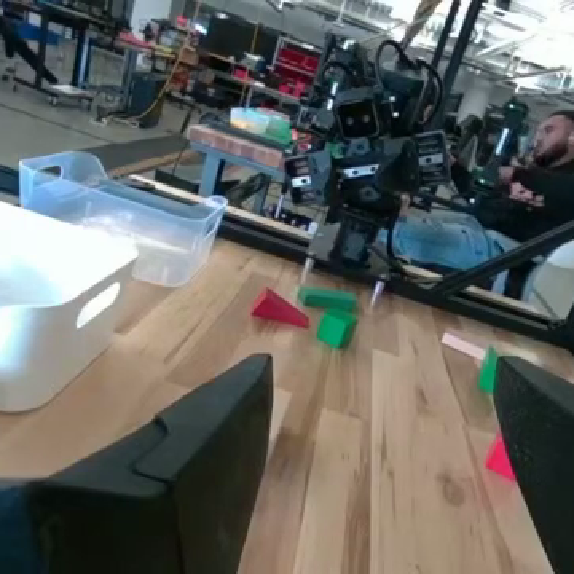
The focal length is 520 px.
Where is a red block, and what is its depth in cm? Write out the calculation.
Location: (273, 308)
Edges: (255, 301), (303, 313)
Apparent span = sqrt((303 - 255)^2 + (313 - 301)^2) = 49 px
Physical span: about 5.5 cm
Depth = focal length * physical span / apparent span = 520 * 5.5 / 49 = 58.4 cm
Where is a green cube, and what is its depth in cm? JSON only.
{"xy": [337, 324], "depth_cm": 55.2}
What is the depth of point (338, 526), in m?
0.324
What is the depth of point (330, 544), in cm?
31.0
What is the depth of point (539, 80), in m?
3.934
